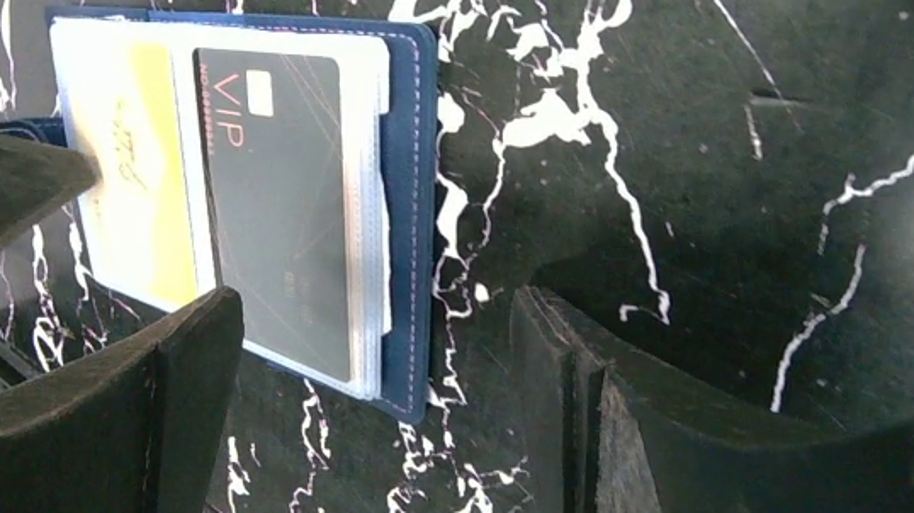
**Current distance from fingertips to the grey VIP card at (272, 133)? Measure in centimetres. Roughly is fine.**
6 centimetres

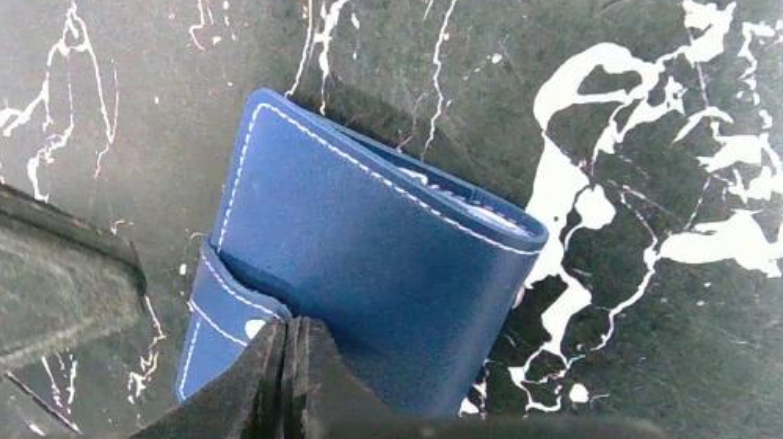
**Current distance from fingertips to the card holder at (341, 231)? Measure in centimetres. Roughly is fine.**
3 centimetres

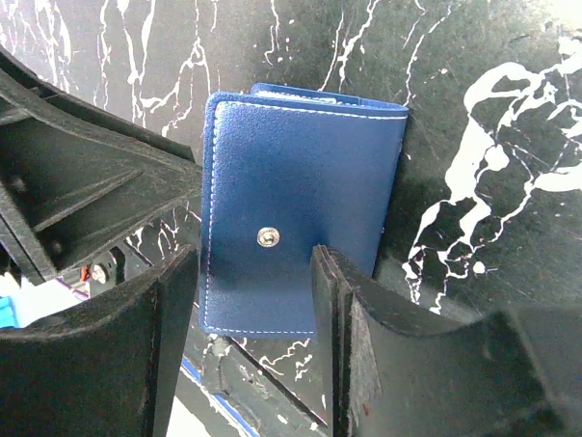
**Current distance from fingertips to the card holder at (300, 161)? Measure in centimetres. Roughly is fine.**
4 centimetres

